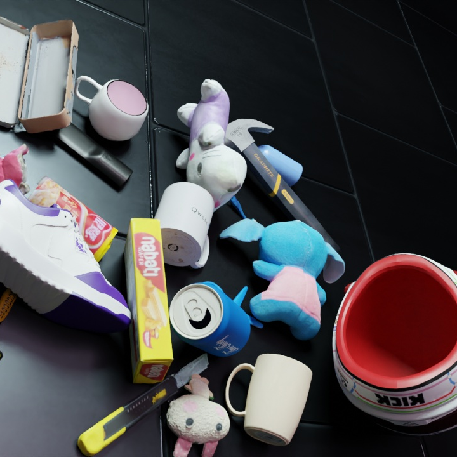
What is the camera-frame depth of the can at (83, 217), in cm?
77.8
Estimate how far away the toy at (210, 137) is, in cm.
95.5
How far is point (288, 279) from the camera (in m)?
0.896
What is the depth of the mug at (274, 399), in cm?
80.7
